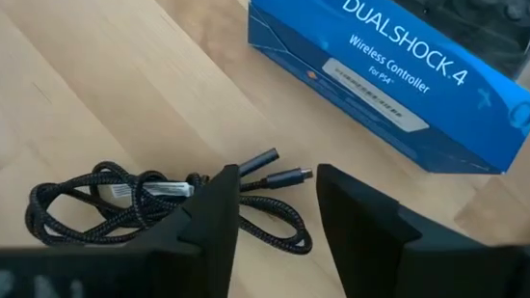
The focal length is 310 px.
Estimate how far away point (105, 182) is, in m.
0.200
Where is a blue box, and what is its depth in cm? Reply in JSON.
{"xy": [406, 81], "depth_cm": 17.3}
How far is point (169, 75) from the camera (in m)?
0.235
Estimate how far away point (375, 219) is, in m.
0.066
